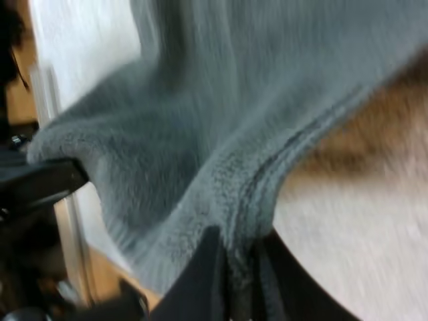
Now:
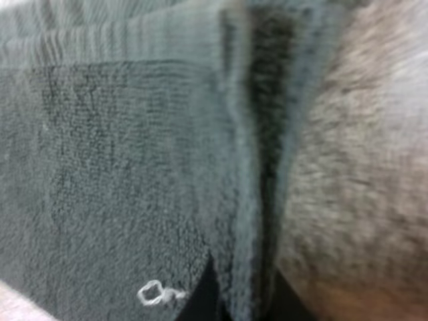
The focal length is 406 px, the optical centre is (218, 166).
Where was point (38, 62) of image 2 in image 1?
out of view
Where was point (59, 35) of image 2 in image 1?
out of view
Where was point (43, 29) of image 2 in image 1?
out of view
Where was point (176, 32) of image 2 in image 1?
out of view
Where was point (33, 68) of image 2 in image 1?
out of view
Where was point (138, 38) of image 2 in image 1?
out of view
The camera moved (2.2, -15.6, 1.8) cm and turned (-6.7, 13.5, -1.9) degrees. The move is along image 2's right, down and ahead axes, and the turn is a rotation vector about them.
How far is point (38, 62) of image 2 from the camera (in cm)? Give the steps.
Same point in image 1: out of view, so can't triangulate
Estimated depth ≈ 19.4 cm
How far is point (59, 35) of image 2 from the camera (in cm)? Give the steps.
Same point in image 1: out of view, so can't triangulate
Estimated depth ≈ 18.3 cm
